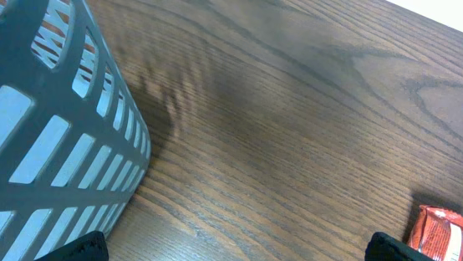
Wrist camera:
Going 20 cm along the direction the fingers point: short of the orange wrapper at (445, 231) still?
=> no
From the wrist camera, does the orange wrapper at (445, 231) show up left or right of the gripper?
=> right
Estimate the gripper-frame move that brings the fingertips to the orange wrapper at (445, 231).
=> right 19.1 cm / down 10.0 cm / forward 11.7 cm
